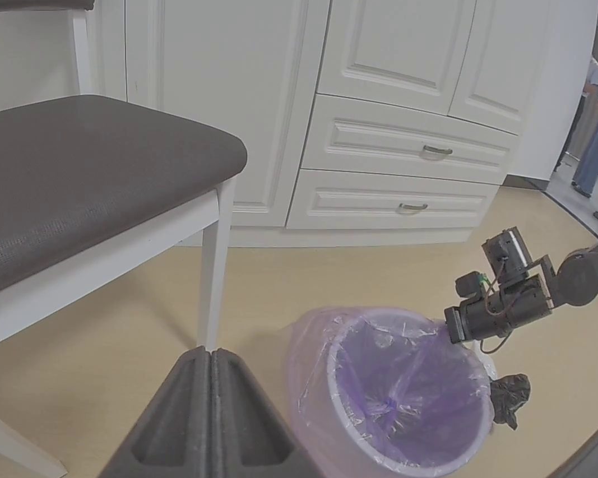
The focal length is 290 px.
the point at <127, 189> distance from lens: 178 millimetres
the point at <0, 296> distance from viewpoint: 119 millimetres
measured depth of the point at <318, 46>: 532 millimetres
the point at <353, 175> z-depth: 768 millimetres
